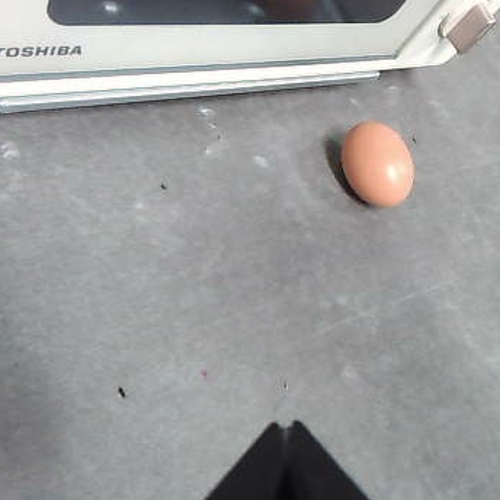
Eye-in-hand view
> Along the tool's pointing axis, how far past the tip is the egg at column 378, row 164? In millimetres, please. Leave out the unit.
317
> Sideways adjustment for the egg at column 378, row 164? In millimetres, please. Leave out the unit. Positive means right.
57
